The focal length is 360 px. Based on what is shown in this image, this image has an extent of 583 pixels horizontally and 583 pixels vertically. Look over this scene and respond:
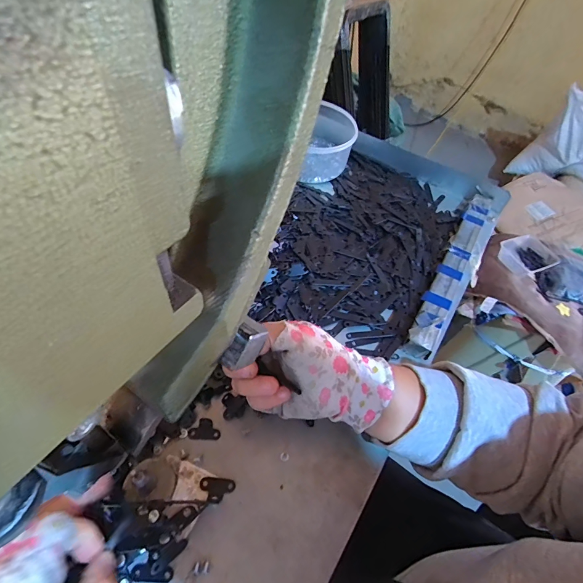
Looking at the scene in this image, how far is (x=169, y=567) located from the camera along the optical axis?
26.4cm

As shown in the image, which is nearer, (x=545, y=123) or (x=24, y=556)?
(x=24, y=556)

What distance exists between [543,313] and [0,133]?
39.27 inches

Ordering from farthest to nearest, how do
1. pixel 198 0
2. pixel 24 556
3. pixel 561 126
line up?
1. pixel 561 126
2. pixel 24 556
3. pixel 198 0

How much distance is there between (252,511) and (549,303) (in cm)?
87.7

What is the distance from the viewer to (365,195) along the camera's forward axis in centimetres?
56.4

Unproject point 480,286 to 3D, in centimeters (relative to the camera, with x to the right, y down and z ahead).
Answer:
(48.6, -1.2, 91.5)

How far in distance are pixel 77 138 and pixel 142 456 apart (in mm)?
317

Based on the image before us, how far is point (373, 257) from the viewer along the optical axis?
1.559 ft

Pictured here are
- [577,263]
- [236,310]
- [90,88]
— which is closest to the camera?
[90,88]

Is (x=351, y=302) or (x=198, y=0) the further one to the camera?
(x=351, y=302)

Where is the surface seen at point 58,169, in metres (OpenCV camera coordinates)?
(-0.041, -0.022, 0.063)

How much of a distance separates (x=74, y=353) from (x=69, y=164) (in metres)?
0.047

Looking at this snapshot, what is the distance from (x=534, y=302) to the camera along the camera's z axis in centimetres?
84.5

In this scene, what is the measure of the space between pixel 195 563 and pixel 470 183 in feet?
2.040

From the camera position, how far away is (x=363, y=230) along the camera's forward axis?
20.05 inches

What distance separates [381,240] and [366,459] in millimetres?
296

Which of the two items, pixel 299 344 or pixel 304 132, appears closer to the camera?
pixel 304 132

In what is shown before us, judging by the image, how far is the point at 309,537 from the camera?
0.286 meters

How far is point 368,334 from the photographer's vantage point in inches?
16.01

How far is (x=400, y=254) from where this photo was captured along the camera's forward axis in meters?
0.488

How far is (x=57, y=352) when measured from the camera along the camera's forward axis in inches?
3.31

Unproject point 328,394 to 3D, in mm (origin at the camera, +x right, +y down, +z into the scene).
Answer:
(30, 84, 291)
